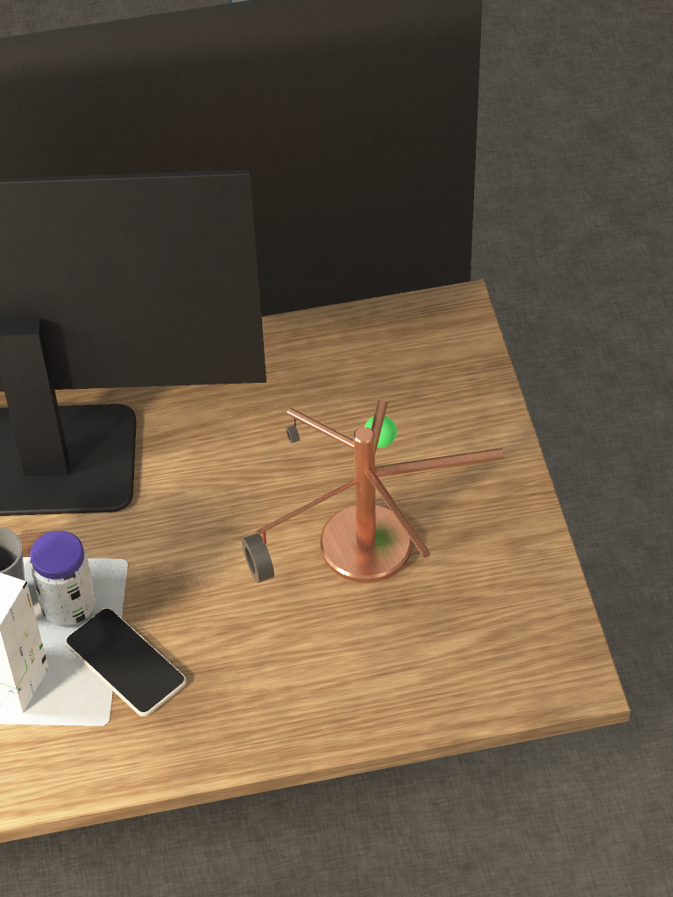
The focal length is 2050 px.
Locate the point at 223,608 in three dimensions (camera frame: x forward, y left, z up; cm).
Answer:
(246.8, 13.7, -19.3)

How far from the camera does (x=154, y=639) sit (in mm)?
2443

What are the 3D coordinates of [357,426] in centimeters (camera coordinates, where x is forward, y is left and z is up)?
(263.6, -2.8, 2.9)

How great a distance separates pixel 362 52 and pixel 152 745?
89.8 centimetres

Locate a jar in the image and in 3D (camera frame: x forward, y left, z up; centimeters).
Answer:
(62, 577), at (237.7, 31.8, -15.0)

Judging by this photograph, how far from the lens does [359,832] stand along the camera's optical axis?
3.209 metres

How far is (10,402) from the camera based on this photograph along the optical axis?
2.468 m

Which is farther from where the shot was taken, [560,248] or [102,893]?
[560,248]

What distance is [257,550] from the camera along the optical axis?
234.2 cm

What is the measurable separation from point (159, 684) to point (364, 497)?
0.324m

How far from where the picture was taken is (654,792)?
324.1cm

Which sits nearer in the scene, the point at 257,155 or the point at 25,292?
the point at 25,292

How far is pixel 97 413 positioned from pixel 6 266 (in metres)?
0.370

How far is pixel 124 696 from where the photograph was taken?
238.5 centimetres

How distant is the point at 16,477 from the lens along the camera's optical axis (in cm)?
258.4

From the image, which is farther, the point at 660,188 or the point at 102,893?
the point at 660,188

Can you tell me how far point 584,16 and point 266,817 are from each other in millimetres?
2007

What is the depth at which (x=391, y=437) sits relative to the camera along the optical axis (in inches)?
96.69
